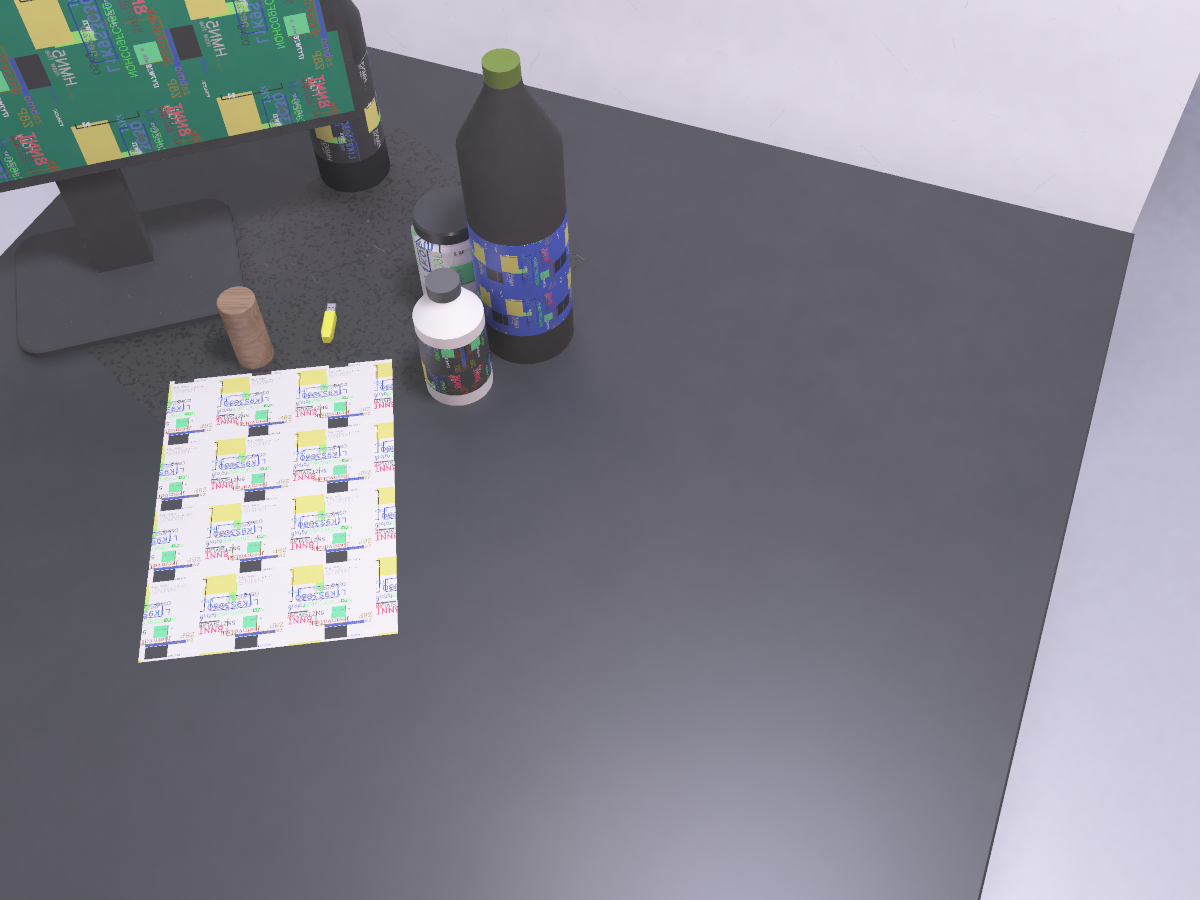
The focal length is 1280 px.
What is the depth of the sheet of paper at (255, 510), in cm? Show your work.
Real span ≈ 21.0 cm
Endpoints: (155, 513), (394, 508)
Apparent span = √((394 - 155)² + (513 - 508)²) = 239 px
Distance from the camera = focal length × real span / apparent span = 1280 × 21.0 / 239 = 112.5 cm
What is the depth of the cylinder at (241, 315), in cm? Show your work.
Real span ≈ 8.2 cm
Endpoints: (231, 288), (260, 367)
Apparent span = √((260 - 231)² + (367 - 288)²) = 84 px
Distance from the camera = focal length × real span / apparent span = 1280 × 8.2 / 84 = 125.0 cm
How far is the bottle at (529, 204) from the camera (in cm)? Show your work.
Real span ≈ 8.5 cm
Endpoints: (465, 209), (565, 202)
Apparent span = √((565 - 465)² + (209 - 202)²) = 100 px
Distance from the camera = focal length × real span / apparent span = 1280 × 8.5 / 100 = 108.8 cm
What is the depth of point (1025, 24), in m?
1.305
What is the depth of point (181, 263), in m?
1.290
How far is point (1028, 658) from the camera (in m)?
1.017
